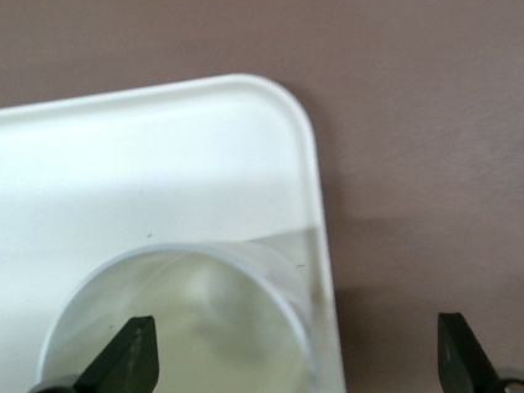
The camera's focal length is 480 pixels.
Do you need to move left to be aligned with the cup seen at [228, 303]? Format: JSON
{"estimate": true}
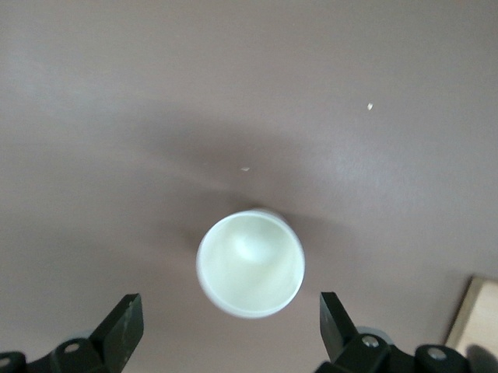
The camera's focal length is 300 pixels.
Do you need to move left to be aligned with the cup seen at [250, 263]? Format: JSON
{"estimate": false}
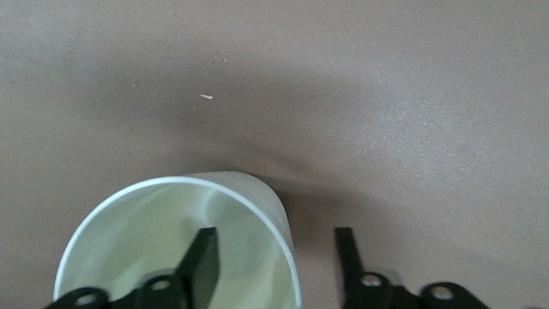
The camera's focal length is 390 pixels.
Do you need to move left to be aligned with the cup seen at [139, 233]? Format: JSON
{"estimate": true}
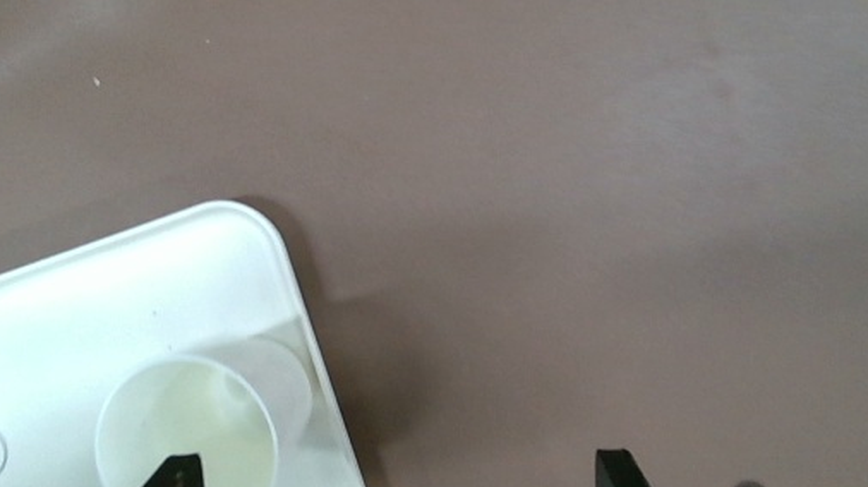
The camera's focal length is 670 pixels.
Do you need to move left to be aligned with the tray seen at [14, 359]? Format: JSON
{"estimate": true}
